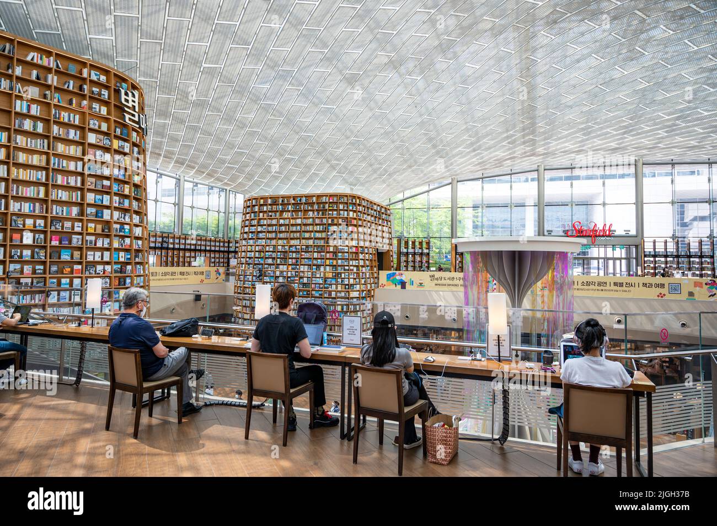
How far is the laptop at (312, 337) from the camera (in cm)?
359.8
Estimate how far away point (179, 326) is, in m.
3.762
